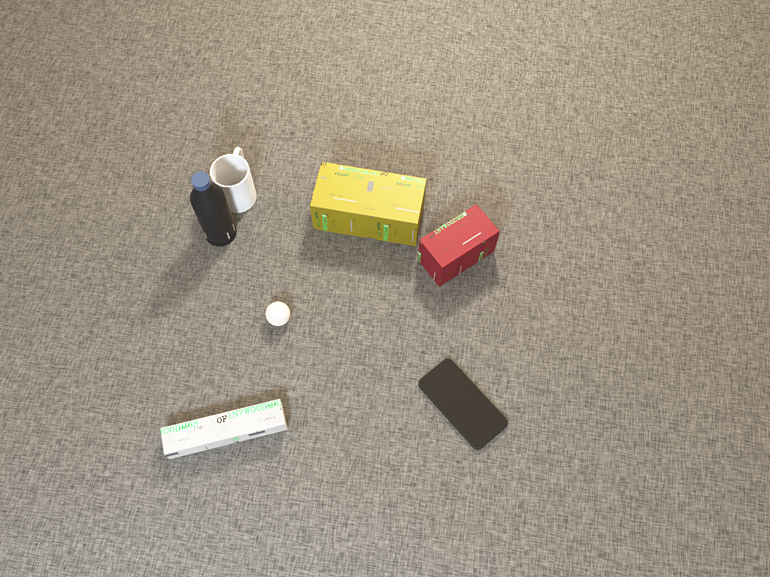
Checking the spot at [328, 49] against the phone at [462, 403], the farther from the camera turns out to be the spot at [328, 49].
As far as I can tell, the box at [457, 245] is 1.39 metres from the camera.
Seen from the camera, of the mug at [231, 175] and the spot at [292, 473] the further one is the mug at [231, 175].
The vector from the mug at [231, 175] to the phone at [462, 403] has a length of 0.61 metres.
